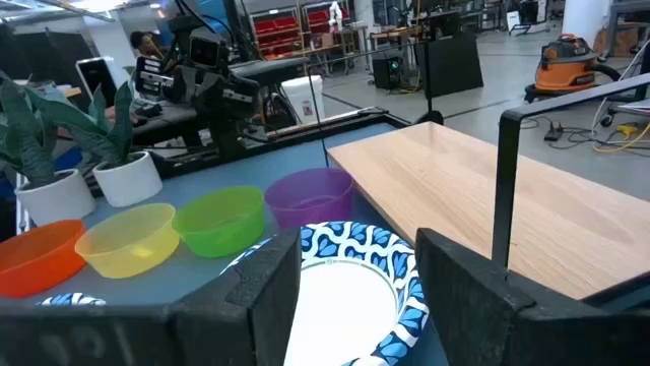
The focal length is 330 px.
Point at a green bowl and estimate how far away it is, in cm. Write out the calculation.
Location: (213, 233)
Edges: (181, 236), (263, 209)
Span in the image = √((263 − 181)² + (236 − 209)²) = 86 px
True span ≈ 10.2 cm
Depth = focal length × true span / span in the image = 330 × 10.2 / 86 = 39.1 cm
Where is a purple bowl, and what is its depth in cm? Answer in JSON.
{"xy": [308, 197], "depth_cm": 50.6}
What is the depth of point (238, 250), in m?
0.412
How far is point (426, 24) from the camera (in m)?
3.662
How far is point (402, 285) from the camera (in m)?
0.274
